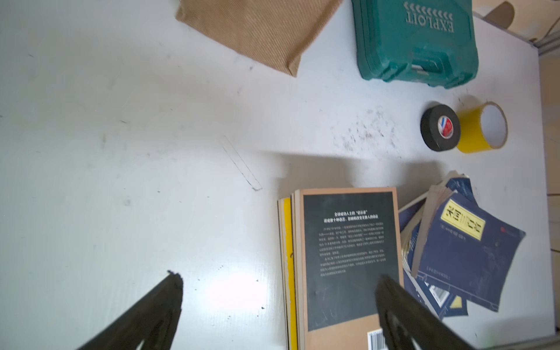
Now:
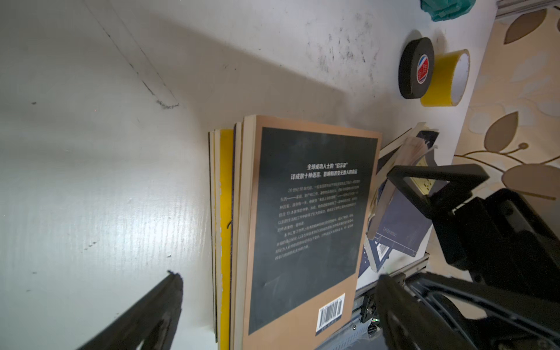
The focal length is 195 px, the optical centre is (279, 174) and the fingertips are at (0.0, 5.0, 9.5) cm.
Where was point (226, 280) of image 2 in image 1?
[291, 296]
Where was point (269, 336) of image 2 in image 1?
[323, 342]
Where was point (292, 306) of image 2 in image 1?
[342, 319]
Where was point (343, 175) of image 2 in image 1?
[365, 219]
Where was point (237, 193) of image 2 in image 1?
[294, 233]
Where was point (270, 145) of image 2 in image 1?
[308, 204]
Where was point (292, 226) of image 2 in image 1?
[330, 253]
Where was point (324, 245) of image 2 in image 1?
[360, 273]
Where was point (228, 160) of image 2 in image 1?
[289, 214]
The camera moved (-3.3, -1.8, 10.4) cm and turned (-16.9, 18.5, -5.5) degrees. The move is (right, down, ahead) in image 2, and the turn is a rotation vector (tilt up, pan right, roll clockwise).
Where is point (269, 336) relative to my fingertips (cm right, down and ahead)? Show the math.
Match in image 1: (323, 342)
Lens distortion: small
With the camera's turn undone = (323, 342) rotated by (16.9, -18.5, 5.5) degrees = (246, 259)
Parallax in y = 259 - 336 = -77 px
Pixels from centre = 259 - 174 = 85 px
Depth = (focal length × move down - pixels from centre × move ahead) / parallax = (195 × (-1.8) - 85 × 10.4) / (-77) = (-351 - 884) / (-77) = -1235 / (-77) = 16.0 cm
Right of the camera ≈ -0.8 cm
Down from the camera ≈ 12.4 cm
From the fingertips = (right, down, depth) - fingertips = (-0.8, 12.4, 16.0) - (0.0, 5.0, 9.5) = (-0.8, 7.4, 6.5) cm
If I closed now, would that point be between the fingertips? no
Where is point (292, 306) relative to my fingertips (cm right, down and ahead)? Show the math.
Match in image 1: (342, 319)
Lens distortion: small
With the camera's turn undone = (342, 319) rotated by (16.9, -18.5, 5.5) degrees = (263, 242)
Parallax in y = 242 - 306 = -64 px
Pixels from centre = 242 - 174 = 68 px
Depth = (focal length × move down - pixels from centre × move ahead) / parallax = (195 × (-1.8) - 68 × 10.4) / (-64) = (-351 - 707.2) / (-64) = -1058.2 / (-64) = 16.5 cm
Right of the camera ≈ 1.2 cm
Down from the camera ≈ 10.4 cm
From the fingertips = (right, down, depth) - fingertips = (1.2, 10.4, 16.5) - (0.0, 5.0, 9.5) = (1.2, 5.4, 7.0) cm
If I closed now, would that point be between the fingertips? no
